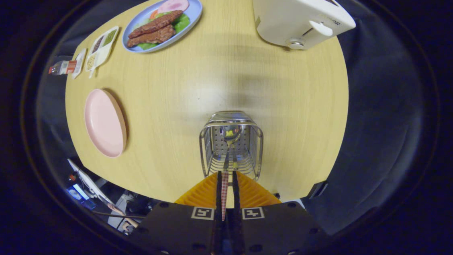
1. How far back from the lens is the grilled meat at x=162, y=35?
17.7 cm
